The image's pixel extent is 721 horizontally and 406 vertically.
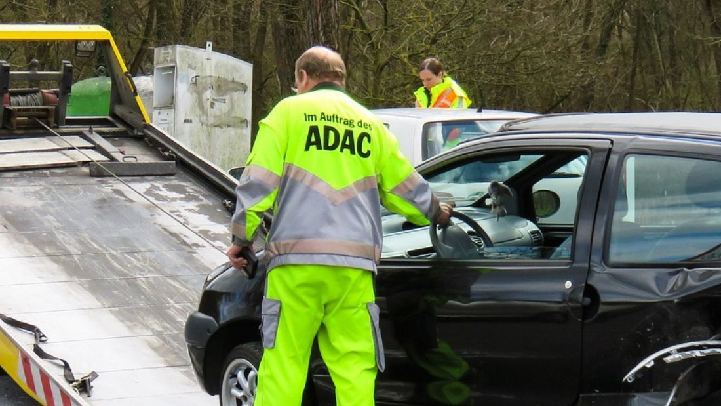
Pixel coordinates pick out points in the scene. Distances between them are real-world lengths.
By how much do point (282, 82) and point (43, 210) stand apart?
45.7ft

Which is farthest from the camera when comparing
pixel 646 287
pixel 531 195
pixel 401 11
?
pixel 401 11

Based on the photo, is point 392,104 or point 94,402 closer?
point 94,402

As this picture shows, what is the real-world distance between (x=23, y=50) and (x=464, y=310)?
63.5ft

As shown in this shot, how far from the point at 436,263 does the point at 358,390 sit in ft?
2.22

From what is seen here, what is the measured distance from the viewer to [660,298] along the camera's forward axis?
17.9 ft

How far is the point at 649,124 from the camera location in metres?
5.87

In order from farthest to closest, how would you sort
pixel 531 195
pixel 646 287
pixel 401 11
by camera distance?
pixel 401 11
pixel 531 195
pixel 646 287

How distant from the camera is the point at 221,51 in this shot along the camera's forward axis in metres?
24.5

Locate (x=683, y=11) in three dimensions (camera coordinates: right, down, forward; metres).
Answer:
(5.03, -2.98, 22.30)

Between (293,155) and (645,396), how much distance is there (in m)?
1.69

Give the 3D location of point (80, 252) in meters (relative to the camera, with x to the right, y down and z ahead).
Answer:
(-1.69, 0.30, 8.42)

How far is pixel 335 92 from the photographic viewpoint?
5.94 metres

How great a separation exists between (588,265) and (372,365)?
0.96 m

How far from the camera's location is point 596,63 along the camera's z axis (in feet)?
67.5

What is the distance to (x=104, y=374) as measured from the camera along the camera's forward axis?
23.4 ft

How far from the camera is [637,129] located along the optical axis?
5800 mm

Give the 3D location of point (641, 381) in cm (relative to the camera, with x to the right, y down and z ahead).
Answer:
(108, 69, 548)

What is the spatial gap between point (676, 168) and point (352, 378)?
1.53m

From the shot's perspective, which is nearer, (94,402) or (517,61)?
(94,402)

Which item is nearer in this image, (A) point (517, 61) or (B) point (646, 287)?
(B) point (646, 287)

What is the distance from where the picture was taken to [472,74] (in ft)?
59.4

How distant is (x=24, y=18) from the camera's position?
77.3ft
